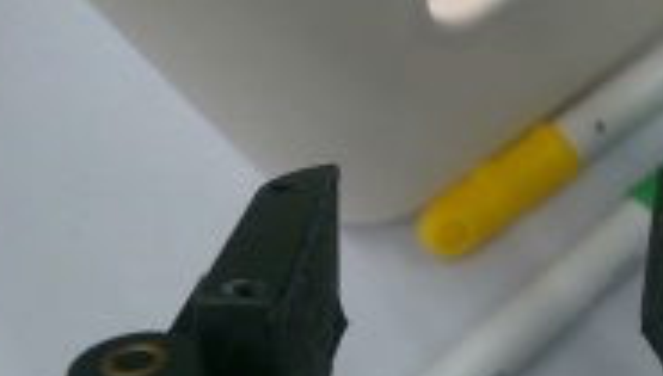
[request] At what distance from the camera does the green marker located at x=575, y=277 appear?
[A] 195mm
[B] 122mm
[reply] A
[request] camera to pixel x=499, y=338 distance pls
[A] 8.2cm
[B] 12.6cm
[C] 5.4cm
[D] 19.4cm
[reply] D
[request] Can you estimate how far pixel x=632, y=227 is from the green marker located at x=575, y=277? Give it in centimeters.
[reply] 2.0cm.
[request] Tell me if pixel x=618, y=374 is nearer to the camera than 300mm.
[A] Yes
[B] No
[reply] A
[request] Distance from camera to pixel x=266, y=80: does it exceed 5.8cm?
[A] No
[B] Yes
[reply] B
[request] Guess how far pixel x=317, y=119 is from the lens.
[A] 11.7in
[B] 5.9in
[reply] B
